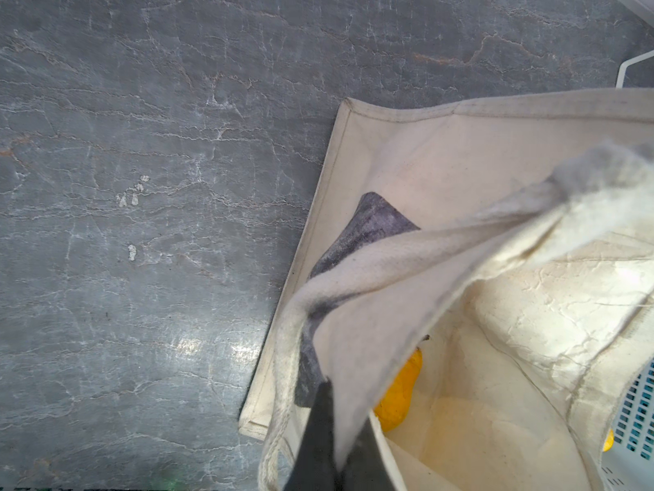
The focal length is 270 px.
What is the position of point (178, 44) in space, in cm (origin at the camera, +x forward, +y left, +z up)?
(26.4, 14.1, 18.0)

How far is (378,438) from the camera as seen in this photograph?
69 mm

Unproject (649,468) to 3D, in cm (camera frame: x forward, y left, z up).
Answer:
(37.6, -44.8, -28.9)

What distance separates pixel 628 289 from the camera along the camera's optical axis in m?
0.20

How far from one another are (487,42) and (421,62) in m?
0.10

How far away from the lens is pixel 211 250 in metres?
0.29

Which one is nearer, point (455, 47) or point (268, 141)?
point (268, 141)

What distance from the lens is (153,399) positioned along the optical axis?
291 millimetres

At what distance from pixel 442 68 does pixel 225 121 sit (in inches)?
10.28

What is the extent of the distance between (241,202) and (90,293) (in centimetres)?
16.3

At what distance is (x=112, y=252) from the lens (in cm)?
26.9

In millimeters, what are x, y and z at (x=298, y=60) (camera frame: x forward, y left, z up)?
(290, 30, 183)

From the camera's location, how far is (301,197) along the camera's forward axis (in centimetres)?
30.5

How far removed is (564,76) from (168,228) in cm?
53.8

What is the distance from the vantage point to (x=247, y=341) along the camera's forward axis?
30.8cm

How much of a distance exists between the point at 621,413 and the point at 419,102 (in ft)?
1.72

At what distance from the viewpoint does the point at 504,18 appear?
34.3cm

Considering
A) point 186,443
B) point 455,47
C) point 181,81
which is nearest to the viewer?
point 181,81

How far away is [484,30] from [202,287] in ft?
1.45

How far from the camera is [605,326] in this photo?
0.23 m

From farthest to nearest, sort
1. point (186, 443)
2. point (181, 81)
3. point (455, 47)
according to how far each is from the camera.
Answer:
1. point (455, 47)
2. point (186, 443)
3. point (181, 81)

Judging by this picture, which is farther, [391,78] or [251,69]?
[391,78]

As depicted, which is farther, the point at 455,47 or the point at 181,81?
the point at 455,47
